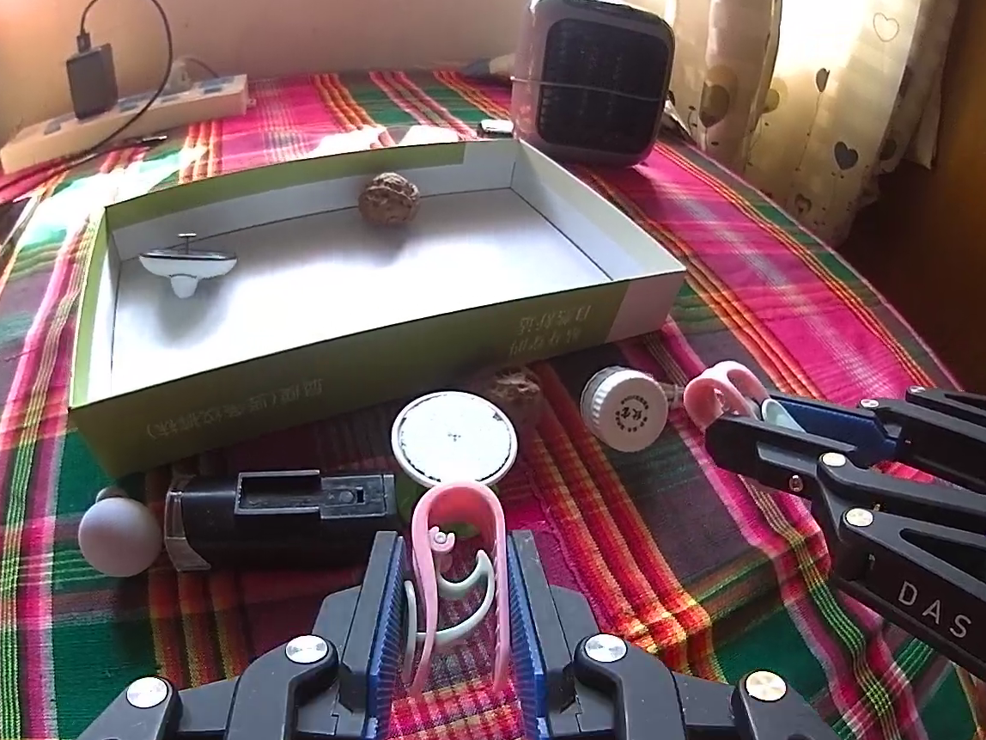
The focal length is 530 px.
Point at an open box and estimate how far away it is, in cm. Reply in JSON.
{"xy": [368, 362], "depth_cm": 16.9}
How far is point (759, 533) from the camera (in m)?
0.167
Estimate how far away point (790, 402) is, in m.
0.150
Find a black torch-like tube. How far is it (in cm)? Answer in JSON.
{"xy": [282, 516], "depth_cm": 13.1}
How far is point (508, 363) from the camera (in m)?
0.202
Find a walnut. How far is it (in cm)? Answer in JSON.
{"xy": [391, 196], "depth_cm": 24.7}
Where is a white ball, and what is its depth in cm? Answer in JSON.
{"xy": [120, 535], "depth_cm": 12.3}
